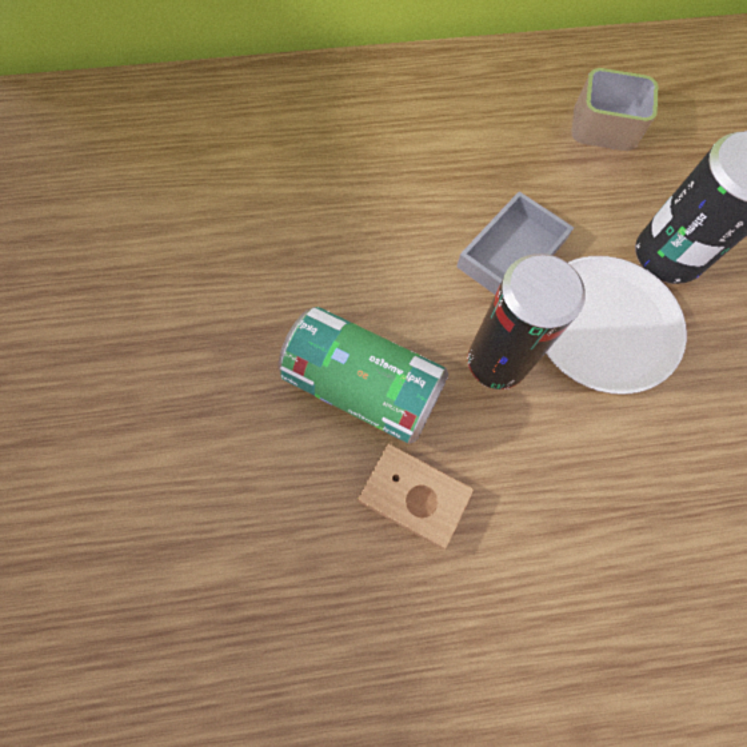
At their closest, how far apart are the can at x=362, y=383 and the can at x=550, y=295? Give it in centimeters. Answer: 3 cm
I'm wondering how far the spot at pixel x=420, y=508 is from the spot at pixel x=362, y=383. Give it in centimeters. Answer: 11 cm
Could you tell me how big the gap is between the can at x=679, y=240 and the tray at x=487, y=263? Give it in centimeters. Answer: 6 cm
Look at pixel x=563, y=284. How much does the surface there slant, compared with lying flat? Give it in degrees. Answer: 0°
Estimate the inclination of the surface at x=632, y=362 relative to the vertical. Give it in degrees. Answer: 90°
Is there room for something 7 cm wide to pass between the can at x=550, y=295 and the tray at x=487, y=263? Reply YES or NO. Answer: NO
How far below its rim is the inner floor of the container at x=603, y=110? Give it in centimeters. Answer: 4 cm
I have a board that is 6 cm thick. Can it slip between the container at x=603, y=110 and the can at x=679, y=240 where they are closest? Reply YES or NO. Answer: YES
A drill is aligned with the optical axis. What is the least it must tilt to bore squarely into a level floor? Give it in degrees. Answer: 20°
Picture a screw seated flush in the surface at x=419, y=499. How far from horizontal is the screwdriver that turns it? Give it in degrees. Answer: 90°
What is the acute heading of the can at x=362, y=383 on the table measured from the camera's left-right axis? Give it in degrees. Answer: 27°
